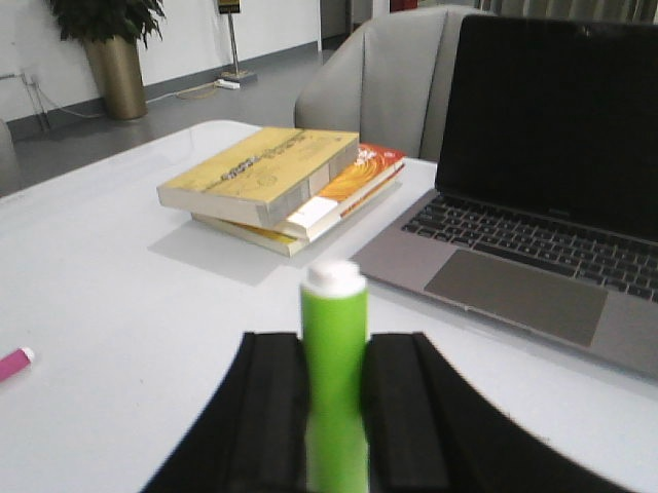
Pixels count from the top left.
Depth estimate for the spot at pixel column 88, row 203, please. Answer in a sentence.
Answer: The photo places the spot at pixel column 88, row 203 at a depth of 0.645 m.
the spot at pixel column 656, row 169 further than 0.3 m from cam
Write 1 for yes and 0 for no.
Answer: 1
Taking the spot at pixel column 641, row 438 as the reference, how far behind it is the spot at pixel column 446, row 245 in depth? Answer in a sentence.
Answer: Along the optical axis, the spot at pixel column 446, row 245 lies beyond the spot at pixel column 641, row 438 by 0.189 m.
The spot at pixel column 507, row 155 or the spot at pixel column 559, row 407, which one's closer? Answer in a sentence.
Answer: For the spot at pixel column 559, row 407 versus the spot at pixel column 507, row 155, closer to the camera is the spot at pixel column 559, row 407.
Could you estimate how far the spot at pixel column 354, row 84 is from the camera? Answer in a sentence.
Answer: The depth at the spot at pixel column 354, row 84 is 1.010 m.
